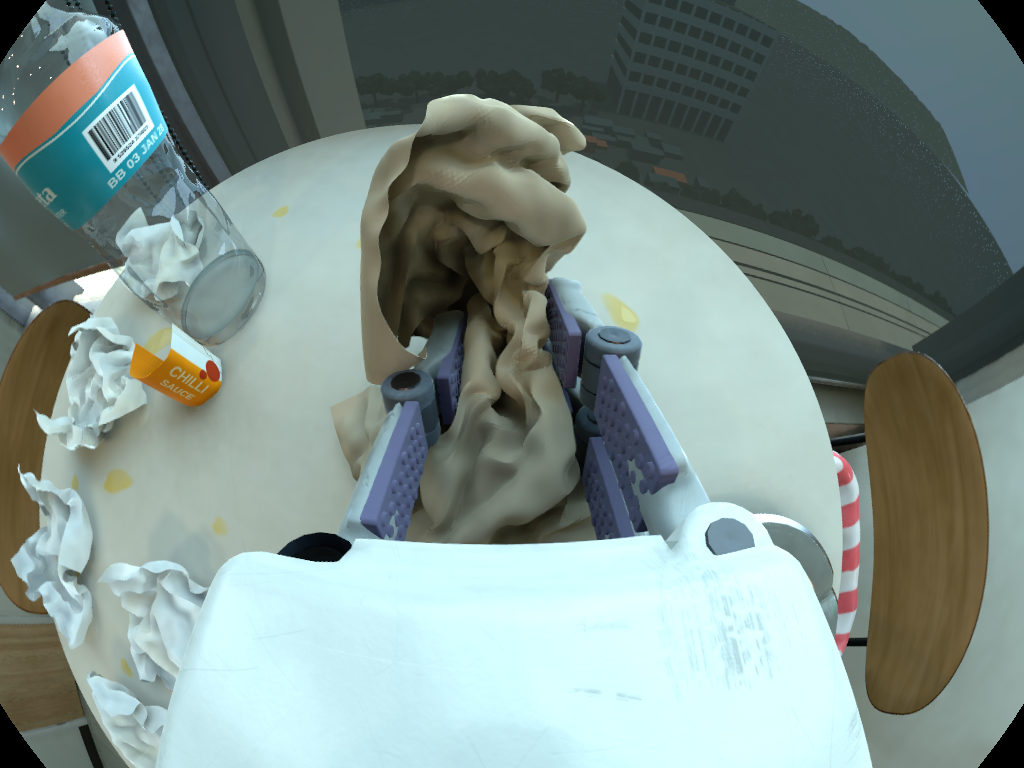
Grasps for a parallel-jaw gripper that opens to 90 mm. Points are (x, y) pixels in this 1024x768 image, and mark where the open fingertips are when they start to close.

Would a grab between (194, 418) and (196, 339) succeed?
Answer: Yes

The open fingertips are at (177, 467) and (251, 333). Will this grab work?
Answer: No

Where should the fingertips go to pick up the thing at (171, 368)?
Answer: [[171, 450], [241, 317]]

